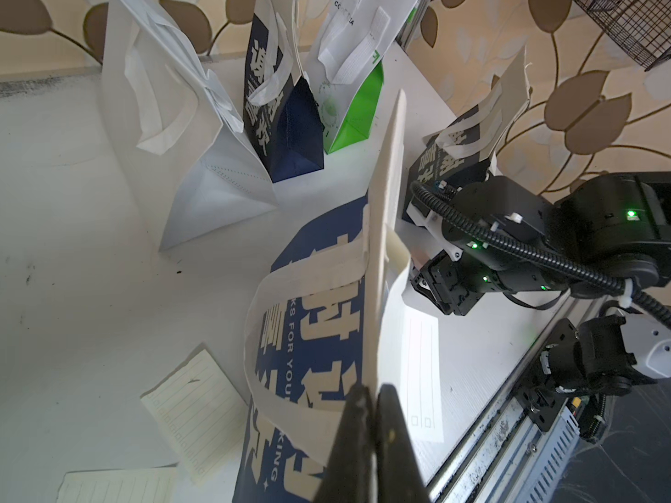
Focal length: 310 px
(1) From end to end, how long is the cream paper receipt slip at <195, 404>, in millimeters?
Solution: Around 106 mm long.
